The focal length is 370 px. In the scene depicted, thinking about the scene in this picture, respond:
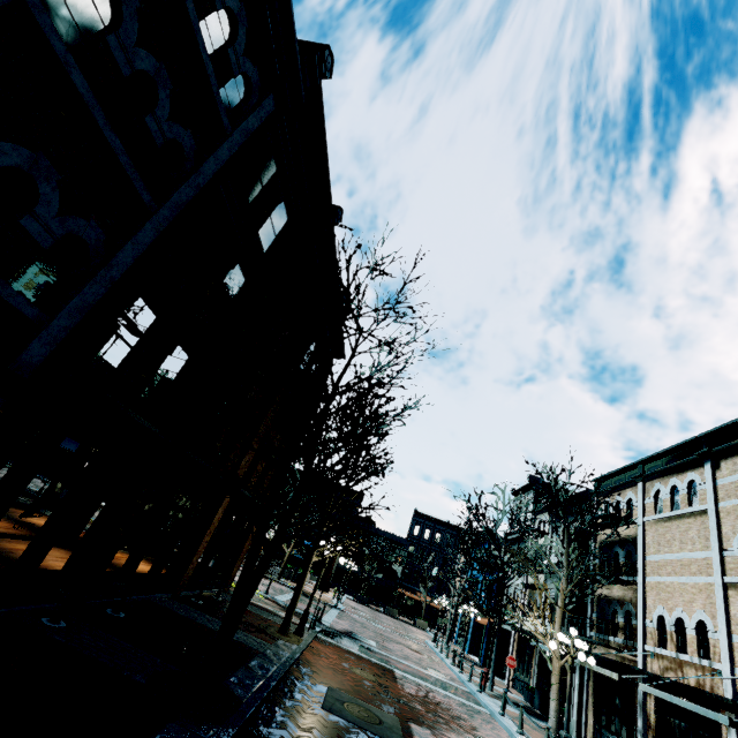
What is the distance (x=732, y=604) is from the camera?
38.5 feet

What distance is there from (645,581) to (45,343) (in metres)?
21.5

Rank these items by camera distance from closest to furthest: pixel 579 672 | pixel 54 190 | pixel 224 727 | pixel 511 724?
pixel 54 190, pixel 224 727, pixel 511 724, pixel 579 672

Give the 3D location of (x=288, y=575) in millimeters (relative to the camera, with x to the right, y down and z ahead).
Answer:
(-7425, 19177, 34188)

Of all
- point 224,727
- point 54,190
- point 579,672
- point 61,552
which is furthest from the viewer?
point 579,672

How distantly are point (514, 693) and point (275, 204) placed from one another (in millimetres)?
29264

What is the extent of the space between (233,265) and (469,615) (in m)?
25.8

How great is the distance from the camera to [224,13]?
6.75 meters

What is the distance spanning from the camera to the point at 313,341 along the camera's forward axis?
742 inches

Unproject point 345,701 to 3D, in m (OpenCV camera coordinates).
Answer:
(-0.62, 8.76, 9.72)

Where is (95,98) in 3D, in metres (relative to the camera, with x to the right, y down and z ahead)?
(-3.62, -3.57, 4.87)

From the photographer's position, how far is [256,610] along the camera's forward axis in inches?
615

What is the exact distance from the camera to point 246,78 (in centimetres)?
768

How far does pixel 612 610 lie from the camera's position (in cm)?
1712

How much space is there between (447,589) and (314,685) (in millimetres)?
48349

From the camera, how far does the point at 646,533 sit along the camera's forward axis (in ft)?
54.2

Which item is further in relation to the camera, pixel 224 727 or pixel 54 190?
pixel 224 727

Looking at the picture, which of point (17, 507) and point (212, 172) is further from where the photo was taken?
point (17, 507)

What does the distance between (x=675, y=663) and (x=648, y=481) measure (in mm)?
7125

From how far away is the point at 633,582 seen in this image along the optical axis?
16.1 meters

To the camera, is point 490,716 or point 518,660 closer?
point 490,716

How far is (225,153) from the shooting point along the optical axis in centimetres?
740

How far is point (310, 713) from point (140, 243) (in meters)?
10.2
